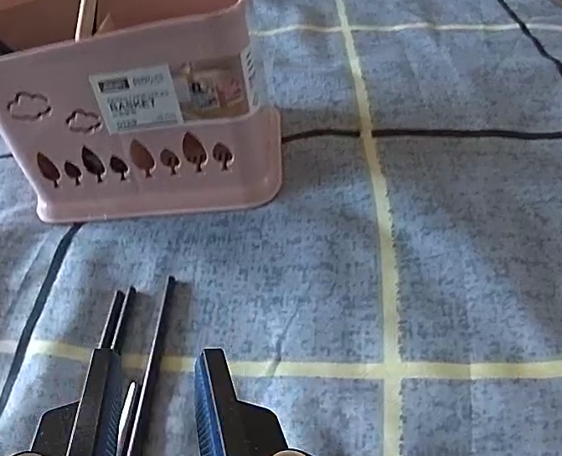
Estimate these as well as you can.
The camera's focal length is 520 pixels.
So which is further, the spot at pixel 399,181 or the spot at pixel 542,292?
the spot at pixel 399,181
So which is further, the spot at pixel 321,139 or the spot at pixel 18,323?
the spot at pixel 321,139
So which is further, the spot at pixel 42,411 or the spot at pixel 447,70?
the spot at pixel 447,70
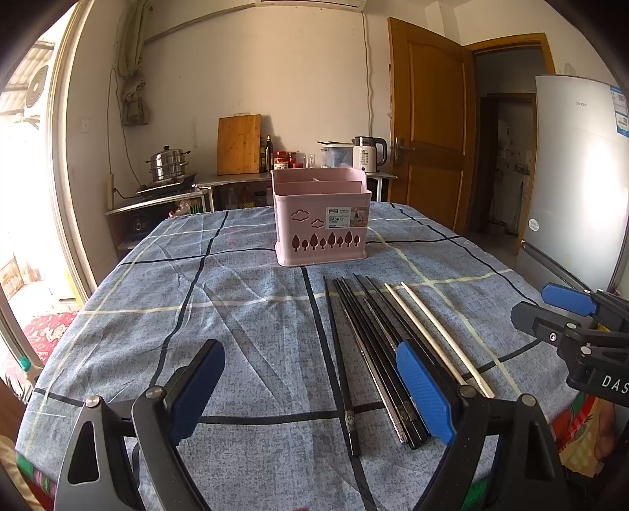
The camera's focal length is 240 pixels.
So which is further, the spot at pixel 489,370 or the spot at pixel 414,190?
the spot at pixel 414,190
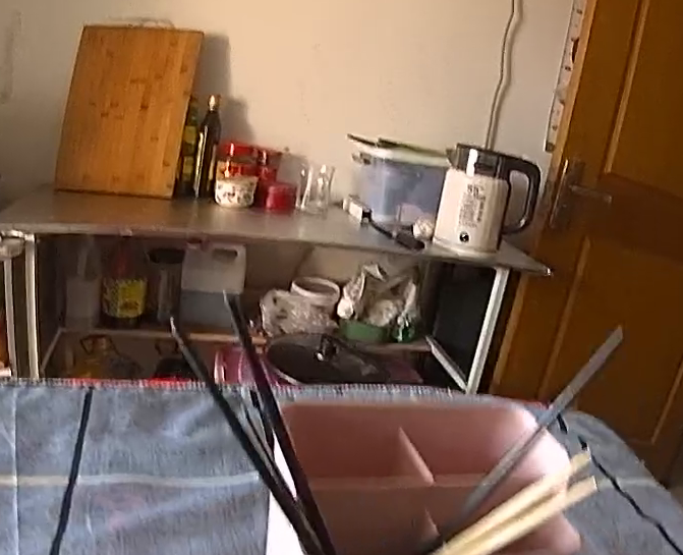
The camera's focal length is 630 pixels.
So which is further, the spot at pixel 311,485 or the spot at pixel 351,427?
the spot at pixel 351,427
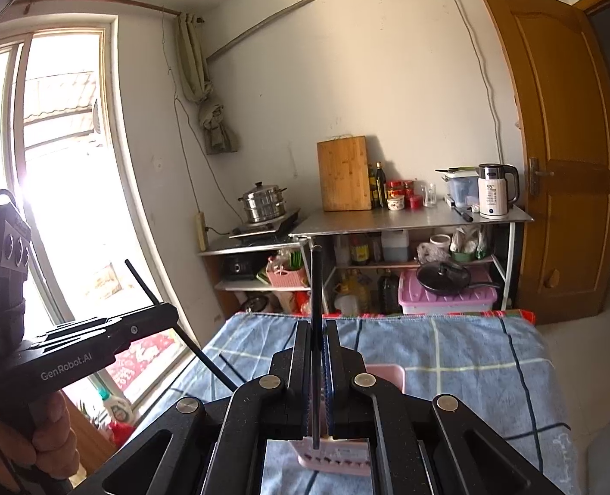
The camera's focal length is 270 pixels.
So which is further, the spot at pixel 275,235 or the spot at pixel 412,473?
the spot at pixel 275,235
